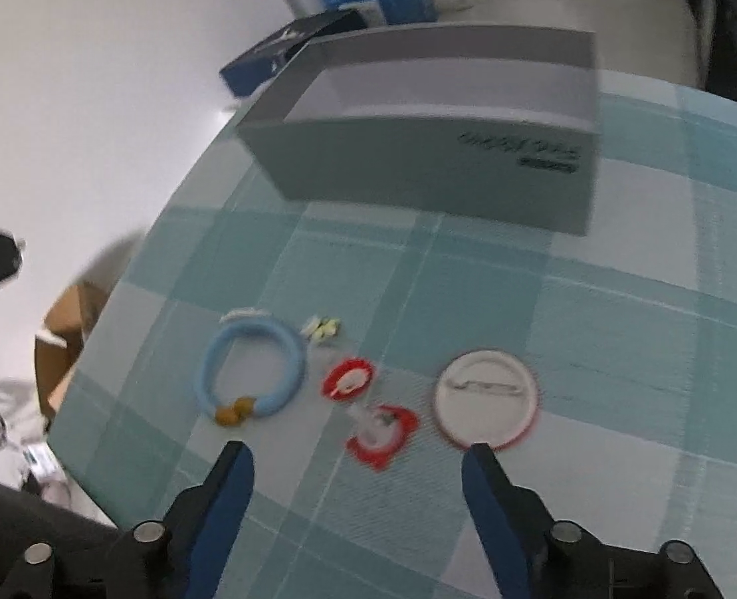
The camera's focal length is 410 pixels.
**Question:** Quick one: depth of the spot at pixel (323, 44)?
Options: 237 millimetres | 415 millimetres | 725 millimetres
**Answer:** 237 millimetres

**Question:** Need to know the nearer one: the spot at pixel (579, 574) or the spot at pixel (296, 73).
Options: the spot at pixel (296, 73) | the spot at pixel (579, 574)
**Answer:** the spot at pixel (579, 574)

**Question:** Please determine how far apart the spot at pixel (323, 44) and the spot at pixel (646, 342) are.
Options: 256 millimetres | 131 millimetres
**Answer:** 256 millimetres

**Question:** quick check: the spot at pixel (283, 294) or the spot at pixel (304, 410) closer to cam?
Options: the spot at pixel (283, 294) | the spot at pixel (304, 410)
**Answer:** the spot at pixel (304, 410)

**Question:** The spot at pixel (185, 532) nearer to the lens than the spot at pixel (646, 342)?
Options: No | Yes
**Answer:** Yes

